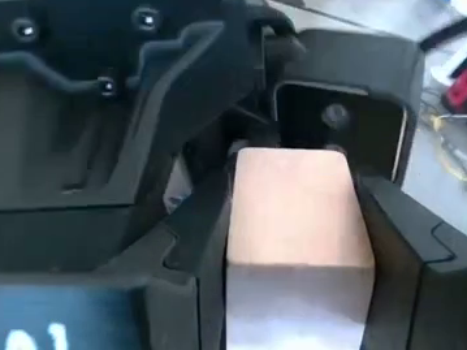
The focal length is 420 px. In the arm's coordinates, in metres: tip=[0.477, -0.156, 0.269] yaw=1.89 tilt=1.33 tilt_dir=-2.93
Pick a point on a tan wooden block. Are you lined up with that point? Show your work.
Tan wooden block: at (292, 211)
Where the gripper would land if lowered vertically: (280, 190)
Gap right in the picture: about -0.003 m
Gap up in the picture: about -0.015 m
Picture right, in the arm's axes = (cos(yaw), sin(yaw)) = (cos(1.89), sin(1.89)) = (-0.314, 0.949)
Picture up, in the arm's axes = (-sin(yaw), cos(yaw)) = (-0.949, -0.314)
Move = gap right * picture right + gap up * picture up = -0.003 * (-0.314, 0.949) + (-0.015) * (-0.949, -0.314) = (0.015, 0.002) m
Goal = tip + move = (0.477, -0.156) + (0.015, 0.002) = (0.492, -0.154) m
Distance to move = sqrt(0.015^2 + 0.002^2) = 0.015 m
Lined up (within 0.02 m)? 0.015 < 0.02, so yes
